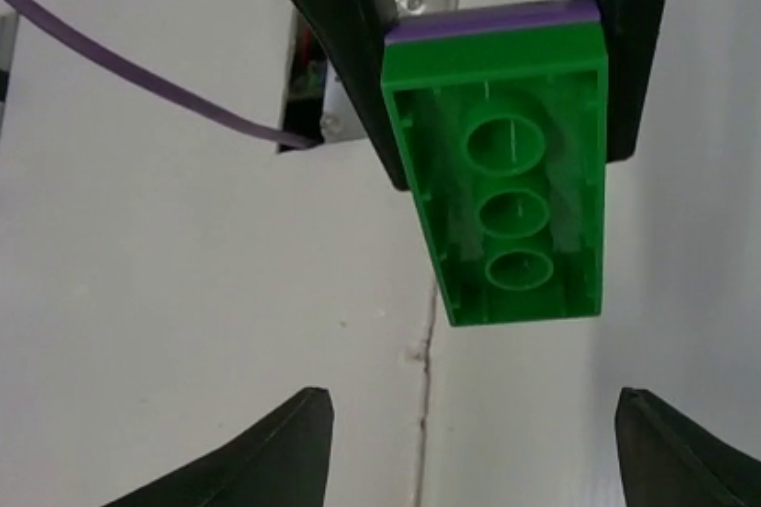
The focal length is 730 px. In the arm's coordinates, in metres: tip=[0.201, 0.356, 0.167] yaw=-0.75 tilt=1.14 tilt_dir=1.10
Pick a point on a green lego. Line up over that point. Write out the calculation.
Green lego: pixel (499, 112)
Going straight down, the gripper lands at: (699, 432)
Error right in the picture ≈ 0.030 m (measured parallel to the ground, though from here the point appears left of the landing spot)
Error up in the picture ≈ 0.041 m
Picture right, in the arm's axes = (cos(yaw), sin(yaw)) = (cos(-0.75), sin(-0.75)) = (0.732, -0.682)
Picture up, in the arm's axes = (-sin(yaw), cos(yaw)) = (0.682, 0.732)
Move = error right · picture right + error up · picture up = 0.030 · (0.732, -0.682) + 0.041 · (0.682, 0.732) = (0.050, 0.010) m
New position = tip + move = (0.201, 0.356) + (0.050, 0.010) = (0.251, 0.366) m
Length of the move = √(0.050² + 0.010²) = 0.051 m
Lined up before moving (within 0.02 m)? 0.051 ≥ 0.02, so no
